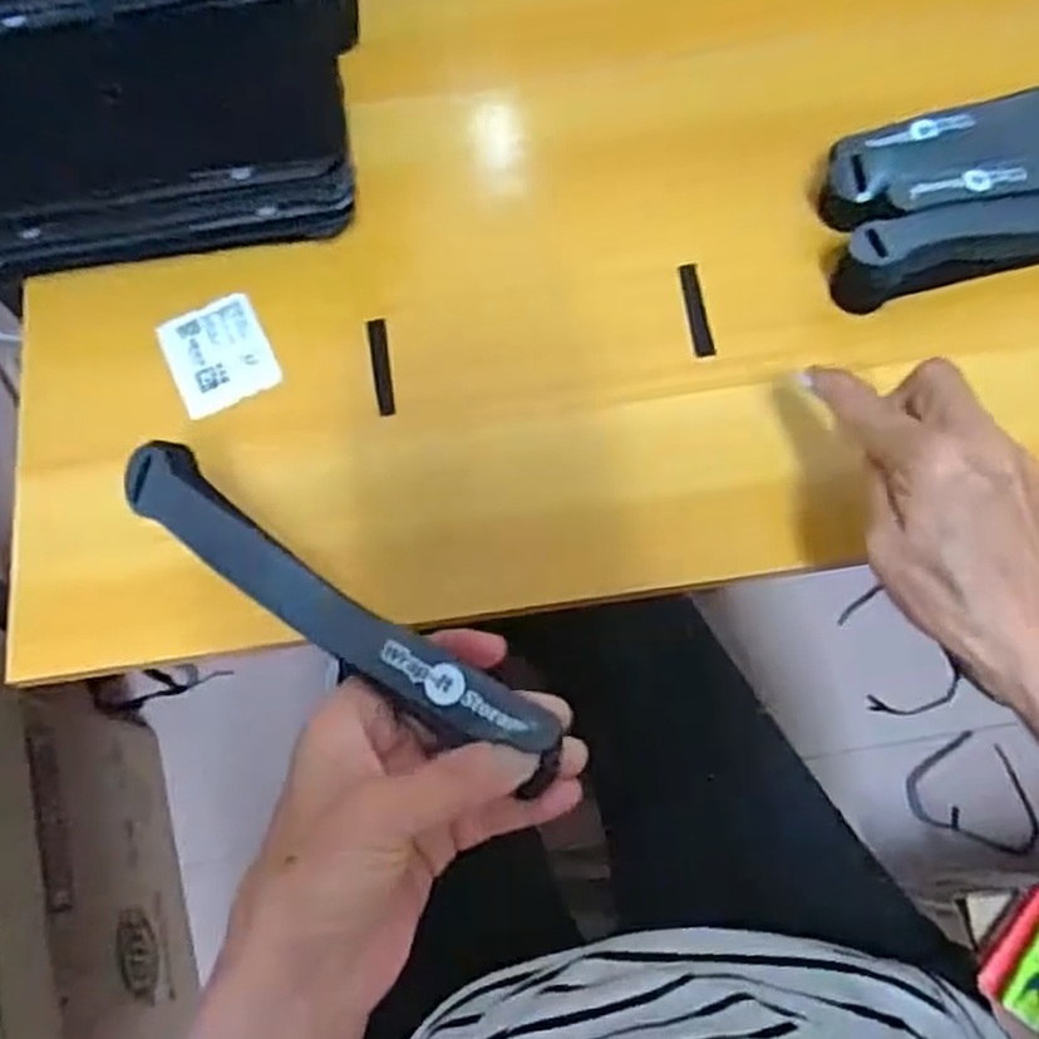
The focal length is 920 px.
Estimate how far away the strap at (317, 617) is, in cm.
31.9
